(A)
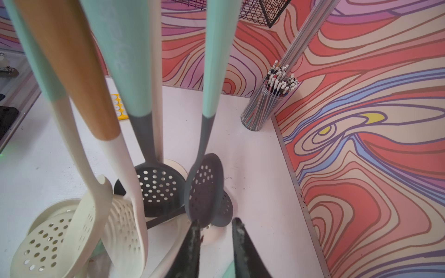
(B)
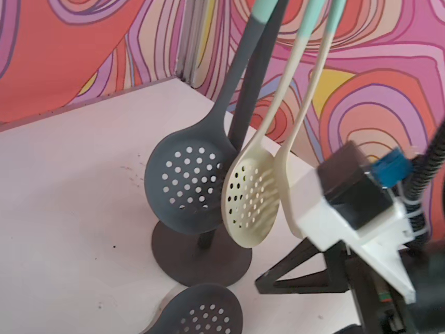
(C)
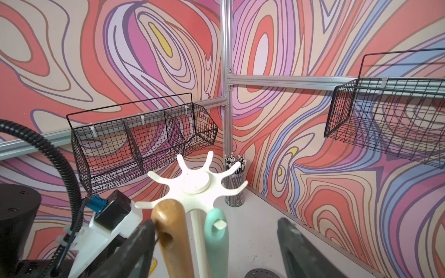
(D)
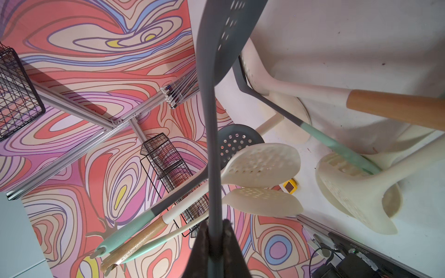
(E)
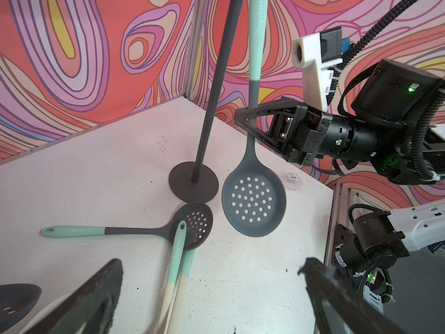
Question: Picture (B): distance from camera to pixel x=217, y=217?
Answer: 392 mm

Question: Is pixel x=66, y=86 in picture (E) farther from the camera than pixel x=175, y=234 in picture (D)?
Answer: Yes

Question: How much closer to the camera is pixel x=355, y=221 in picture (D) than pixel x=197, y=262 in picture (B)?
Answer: 136 mm

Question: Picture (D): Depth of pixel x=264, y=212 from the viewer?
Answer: 191 mm

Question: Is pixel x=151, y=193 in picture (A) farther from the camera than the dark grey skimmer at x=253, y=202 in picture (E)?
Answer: No

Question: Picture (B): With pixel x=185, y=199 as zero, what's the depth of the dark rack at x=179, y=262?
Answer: 79 mm

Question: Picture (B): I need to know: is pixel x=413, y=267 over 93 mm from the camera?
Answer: Yes

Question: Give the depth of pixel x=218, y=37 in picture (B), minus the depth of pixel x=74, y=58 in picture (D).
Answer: 440 mm

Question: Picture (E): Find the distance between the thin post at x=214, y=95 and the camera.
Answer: 349 mm

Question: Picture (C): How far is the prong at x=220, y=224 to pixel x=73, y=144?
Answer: 409 mm

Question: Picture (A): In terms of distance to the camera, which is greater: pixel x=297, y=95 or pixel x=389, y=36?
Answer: Pixel x=297, y=95

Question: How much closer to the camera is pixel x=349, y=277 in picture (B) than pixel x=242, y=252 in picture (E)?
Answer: 211 mm

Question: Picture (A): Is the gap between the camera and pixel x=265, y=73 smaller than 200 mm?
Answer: No

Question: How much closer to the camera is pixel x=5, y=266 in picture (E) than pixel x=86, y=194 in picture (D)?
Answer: 393 mm

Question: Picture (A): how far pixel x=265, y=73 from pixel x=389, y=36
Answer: 330 mm

